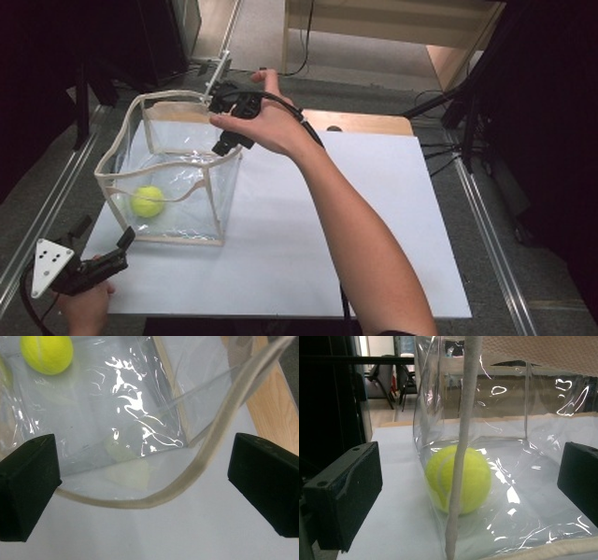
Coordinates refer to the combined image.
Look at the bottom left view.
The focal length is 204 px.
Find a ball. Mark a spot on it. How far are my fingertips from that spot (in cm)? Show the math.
Where the fingertips would meet: at (145, 463), depth: about 11.2 cm
Ball: at (47, 353), depth: about 26.2 cm
Forward = object depth - fingertip depth = 26.2 - 11.2 = 15.0 cm
Right of the fingertips: about -11.5 cm
Down from the fingertips: about -13.2 cm
Distance = sqrt(forward^2 + right^2 + down^2) = sqrt(15.0^2 + (-11.5)^2 + (-13.2)^2) = 23.1 cm
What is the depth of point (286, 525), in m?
0.07
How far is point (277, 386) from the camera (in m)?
0.36
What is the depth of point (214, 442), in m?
0.12
